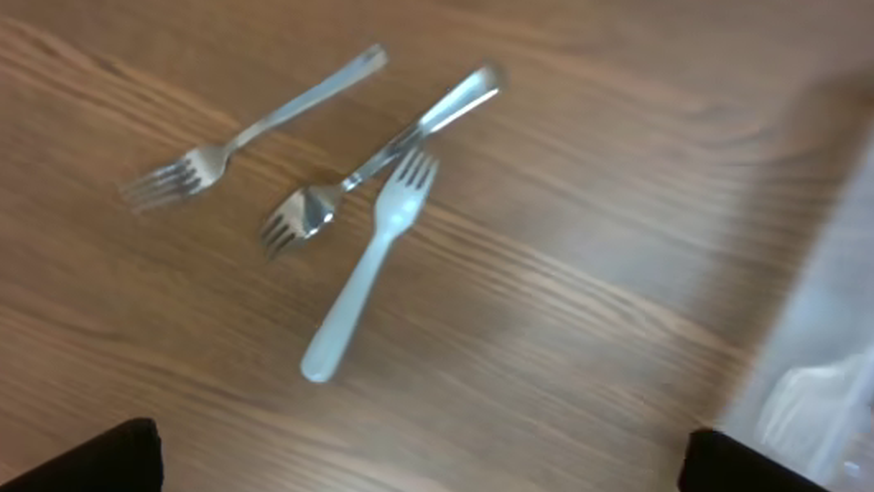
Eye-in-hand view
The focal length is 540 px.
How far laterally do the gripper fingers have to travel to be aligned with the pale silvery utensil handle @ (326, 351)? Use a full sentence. To line the gripper up with the pale silvery utensil handle @ (326, 351), it needs to move 6.2cm left.
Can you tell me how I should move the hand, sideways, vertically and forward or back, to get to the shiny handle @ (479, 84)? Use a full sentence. In the tool frame, the shiny handle @ (479, 84) is offset from the fingertips by 3.4cm right, 2.3cm up and 26.7cm forward.
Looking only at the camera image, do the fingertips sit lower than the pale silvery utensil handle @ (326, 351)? Yes.
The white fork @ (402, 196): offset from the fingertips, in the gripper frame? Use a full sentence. The TCP reaches the white fork @ (402, 196) after a tool-frame translation of 1.3cm left, 4.0cm down and 24.2cm forward.
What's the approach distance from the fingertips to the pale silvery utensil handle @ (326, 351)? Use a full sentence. The along-axis distance from the fingertips to the pale silvery utensil handle @ (326, 351) works out to 20.9cm.
